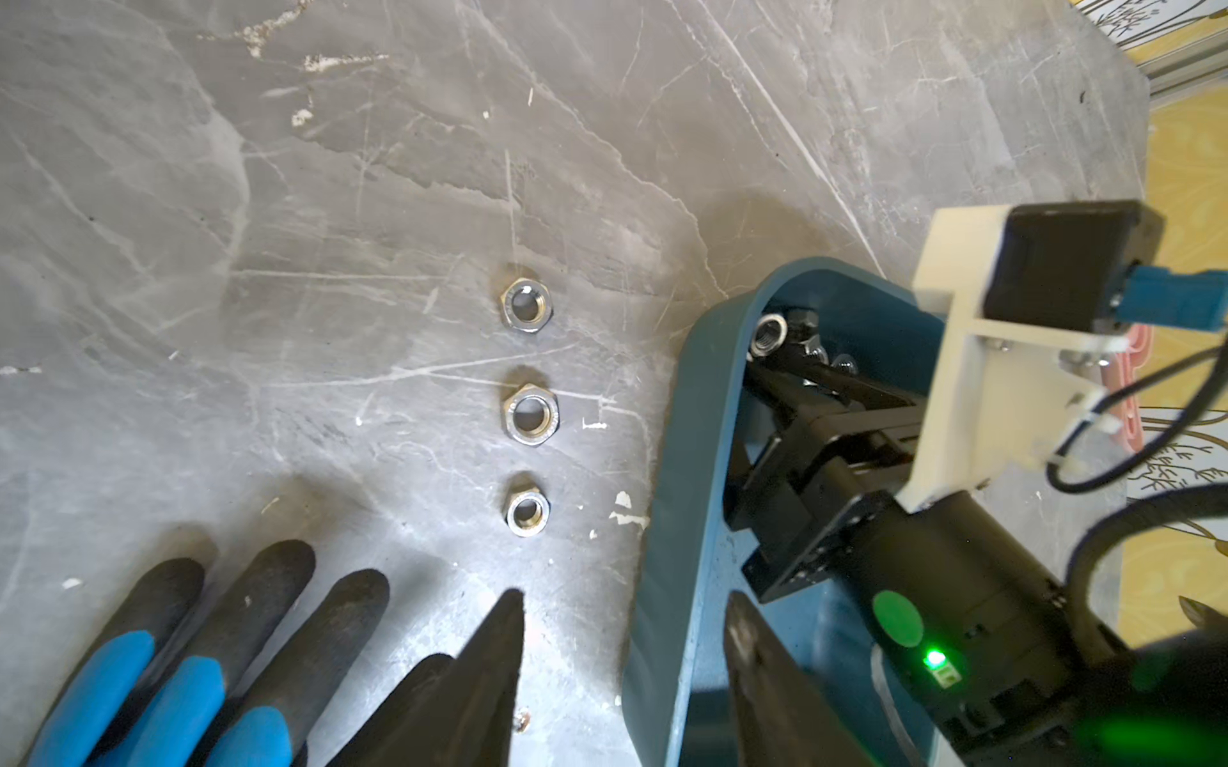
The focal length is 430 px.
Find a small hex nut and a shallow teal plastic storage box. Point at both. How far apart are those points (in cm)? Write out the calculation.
Small hex nut: at (526, 289), depth ≈ 18.9 cm
Shallow teal plastic storage box: at (872, 321), depth ≈ 22.9 cm
Offset across the image ≈ 17.7 cm
Depth offset = 22.9 − 18.9 = 4.0 cm
Total distance = √(offset across the image² + depth offset²) = √(17.7² + 4.0²) = 18.1 cm
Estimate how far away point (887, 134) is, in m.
0.29
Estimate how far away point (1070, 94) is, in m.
0.40
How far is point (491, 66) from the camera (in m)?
0.19
